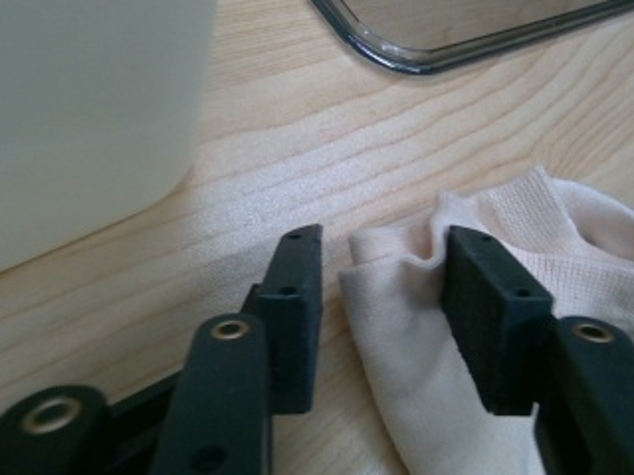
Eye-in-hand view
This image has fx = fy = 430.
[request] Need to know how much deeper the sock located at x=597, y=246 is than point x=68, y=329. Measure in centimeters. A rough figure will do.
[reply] ~3 cm
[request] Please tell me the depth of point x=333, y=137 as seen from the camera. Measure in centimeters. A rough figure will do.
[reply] ~14 cm
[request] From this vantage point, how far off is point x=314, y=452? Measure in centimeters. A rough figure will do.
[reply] ~10 cm
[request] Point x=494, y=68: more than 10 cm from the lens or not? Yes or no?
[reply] Yes
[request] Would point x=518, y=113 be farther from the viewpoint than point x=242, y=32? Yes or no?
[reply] Yes
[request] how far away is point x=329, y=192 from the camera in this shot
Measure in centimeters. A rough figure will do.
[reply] ~13 cm
